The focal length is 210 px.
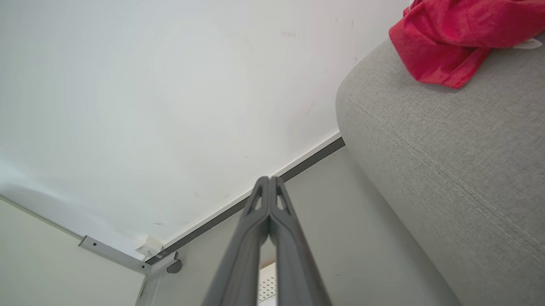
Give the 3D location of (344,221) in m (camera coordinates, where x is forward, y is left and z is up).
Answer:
(0.589, -0.209, -0.148)

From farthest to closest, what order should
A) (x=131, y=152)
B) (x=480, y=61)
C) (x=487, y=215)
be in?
(x=131, y=152) > (x=480, y=61) > (x=487, y=215)

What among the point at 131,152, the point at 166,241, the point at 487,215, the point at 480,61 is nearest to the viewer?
the point at 487,215

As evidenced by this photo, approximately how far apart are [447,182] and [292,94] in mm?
547

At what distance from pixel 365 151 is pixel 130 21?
2.150 feet

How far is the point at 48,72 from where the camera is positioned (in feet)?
1.844

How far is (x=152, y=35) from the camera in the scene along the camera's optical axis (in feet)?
1.769

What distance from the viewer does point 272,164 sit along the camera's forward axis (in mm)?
811

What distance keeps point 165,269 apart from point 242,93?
0.918 metres

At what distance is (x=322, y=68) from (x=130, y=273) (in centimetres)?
109.8

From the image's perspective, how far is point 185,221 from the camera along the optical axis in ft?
3.124

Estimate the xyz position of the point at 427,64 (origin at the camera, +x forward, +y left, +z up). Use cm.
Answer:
(21.9, -17.2, 11.6)

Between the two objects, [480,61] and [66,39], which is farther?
[66,39]

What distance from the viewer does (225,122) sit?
69.7cm

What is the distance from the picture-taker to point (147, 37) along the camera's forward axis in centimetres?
54.1

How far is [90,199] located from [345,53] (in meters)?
1.102

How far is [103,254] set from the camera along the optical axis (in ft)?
2.659

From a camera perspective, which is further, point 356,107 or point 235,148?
point 235,148

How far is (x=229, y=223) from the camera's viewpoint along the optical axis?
921 millimetres

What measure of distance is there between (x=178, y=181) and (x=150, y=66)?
0.419 m

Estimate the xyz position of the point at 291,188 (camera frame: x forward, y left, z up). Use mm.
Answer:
(814, -80, -73)

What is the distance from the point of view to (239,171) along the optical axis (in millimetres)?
817

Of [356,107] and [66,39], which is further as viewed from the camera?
[66,39]
